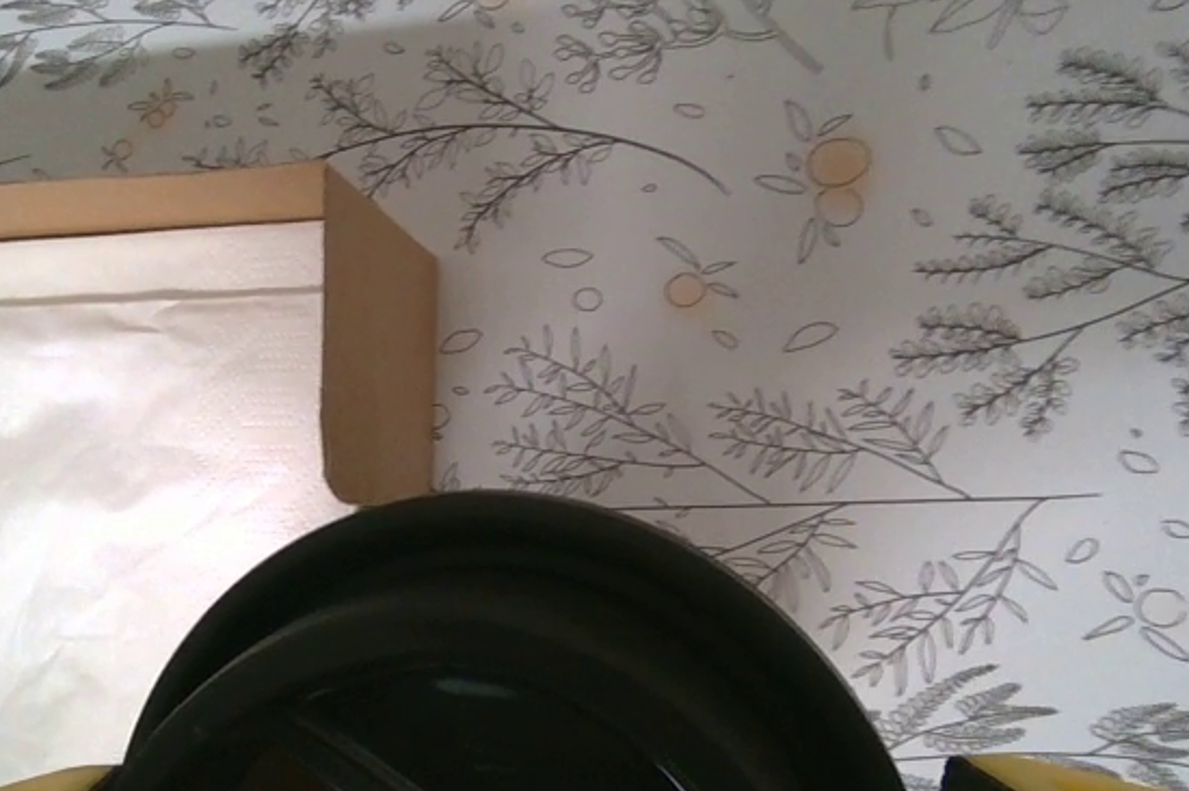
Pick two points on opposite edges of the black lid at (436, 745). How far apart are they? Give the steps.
True size: about 6.9 cm
Edge pixels: (132, 745), (878, 745)
Size in the image = 878 - 132 = 746 px
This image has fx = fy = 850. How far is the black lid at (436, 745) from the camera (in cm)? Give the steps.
Depth = focal length * true size / size in the image = 850 * 6.9 / 746 = 7.9 cm
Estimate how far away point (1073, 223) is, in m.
0.17
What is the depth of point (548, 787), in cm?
7.3
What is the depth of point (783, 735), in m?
0.07
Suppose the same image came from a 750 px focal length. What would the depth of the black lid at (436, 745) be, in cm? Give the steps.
Depth = focal length * true size / size in the image = 750 * 6.9 / 746 = 6.9 cm
